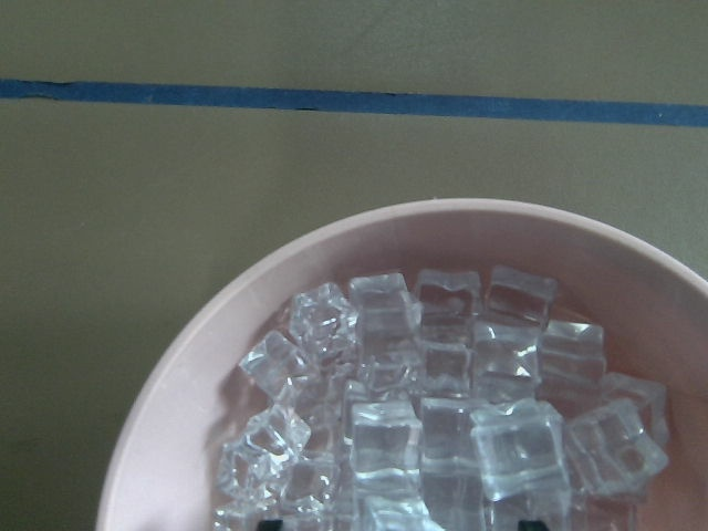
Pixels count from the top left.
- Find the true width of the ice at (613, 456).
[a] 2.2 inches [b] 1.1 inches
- [b]
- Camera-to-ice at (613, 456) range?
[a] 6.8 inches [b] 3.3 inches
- [a]
